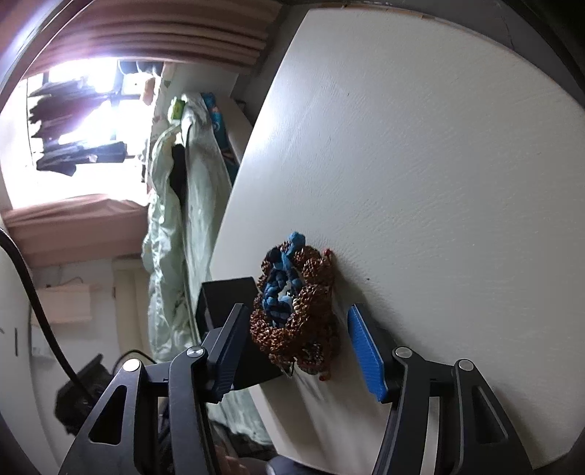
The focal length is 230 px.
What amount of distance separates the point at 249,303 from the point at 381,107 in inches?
7.66

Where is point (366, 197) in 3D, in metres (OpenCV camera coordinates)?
(0.035, -0.027, 0.105)

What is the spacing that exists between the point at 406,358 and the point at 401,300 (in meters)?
0.030

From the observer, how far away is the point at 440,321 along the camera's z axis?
0.076 m

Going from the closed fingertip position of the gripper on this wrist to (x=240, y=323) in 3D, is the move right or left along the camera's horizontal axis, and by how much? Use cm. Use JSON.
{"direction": "left", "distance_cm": 2.7}

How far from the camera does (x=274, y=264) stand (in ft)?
0.456

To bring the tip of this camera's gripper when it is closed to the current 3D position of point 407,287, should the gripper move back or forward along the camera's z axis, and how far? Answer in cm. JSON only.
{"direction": "back", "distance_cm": 4.0}

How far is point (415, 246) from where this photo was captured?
0.085 meters

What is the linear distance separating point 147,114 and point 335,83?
94.99 inches

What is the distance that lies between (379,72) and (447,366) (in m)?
0.138

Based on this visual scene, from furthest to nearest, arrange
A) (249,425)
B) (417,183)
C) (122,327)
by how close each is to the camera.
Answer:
(122,327) → (249,425) → (417,183)

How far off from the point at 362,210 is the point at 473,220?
0.057 m

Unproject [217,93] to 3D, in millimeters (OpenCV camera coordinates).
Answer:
(-531, -1086, 1198)

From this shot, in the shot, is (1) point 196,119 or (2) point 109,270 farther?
(2) point 109,270

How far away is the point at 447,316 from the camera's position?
0.073 metres

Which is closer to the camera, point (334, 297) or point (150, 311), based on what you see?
point (334, 297)

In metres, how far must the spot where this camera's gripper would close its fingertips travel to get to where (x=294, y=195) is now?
0.082

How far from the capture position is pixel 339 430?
128mm

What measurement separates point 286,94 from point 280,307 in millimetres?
165

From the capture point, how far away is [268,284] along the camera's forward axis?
144 mm

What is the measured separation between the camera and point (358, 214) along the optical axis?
111mm

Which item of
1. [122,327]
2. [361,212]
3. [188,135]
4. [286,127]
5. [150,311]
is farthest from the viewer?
[122,327]

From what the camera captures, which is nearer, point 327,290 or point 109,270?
point 327,290

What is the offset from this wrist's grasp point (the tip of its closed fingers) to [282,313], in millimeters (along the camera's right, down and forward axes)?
(-9, 0, 2)

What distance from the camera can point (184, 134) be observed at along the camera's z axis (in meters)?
0.724

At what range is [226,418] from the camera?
503mm

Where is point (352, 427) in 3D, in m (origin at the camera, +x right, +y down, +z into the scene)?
(0.039, 0.120, 0.117)
